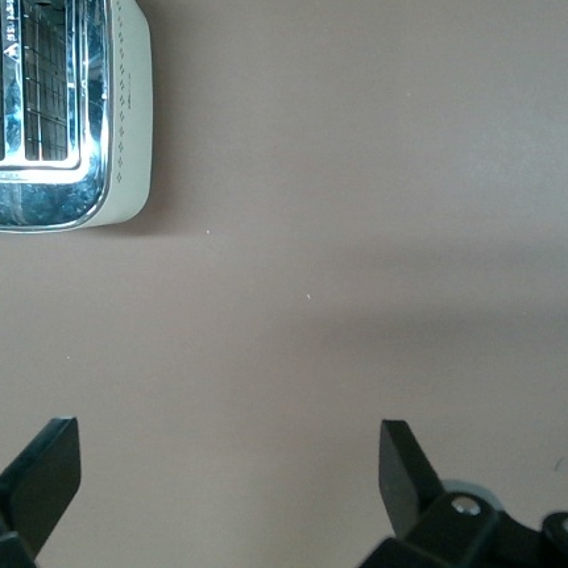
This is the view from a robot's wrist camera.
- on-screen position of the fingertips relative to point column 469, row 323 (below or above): below
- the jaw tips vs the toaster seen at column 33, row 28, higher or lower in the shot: lower
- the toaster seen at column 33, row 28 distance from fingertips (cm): 41.7
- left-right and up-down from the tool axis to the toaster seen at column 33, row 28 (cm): 18.5 left; 23.4 up
